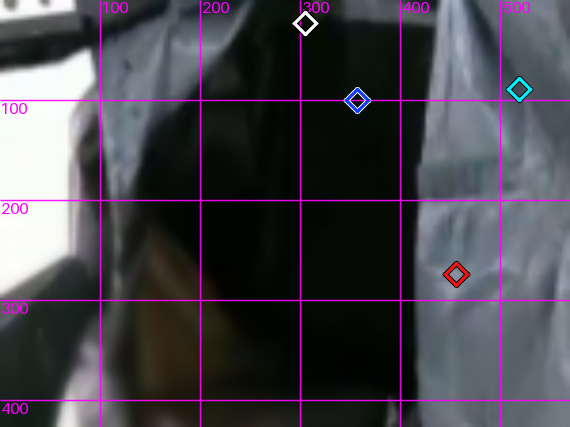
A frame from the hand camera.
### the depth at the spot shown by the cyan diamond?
~5.8 in

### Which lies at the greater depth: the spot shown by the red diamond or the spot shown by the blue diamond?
the spot shown by the blue diamond

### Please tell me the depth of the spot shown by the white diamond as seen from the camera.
~12.3 in

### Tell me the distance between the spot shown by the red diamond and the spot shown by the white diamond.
~7.2 in

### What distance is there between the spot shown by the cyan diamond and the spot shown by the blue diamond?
~6.8 in

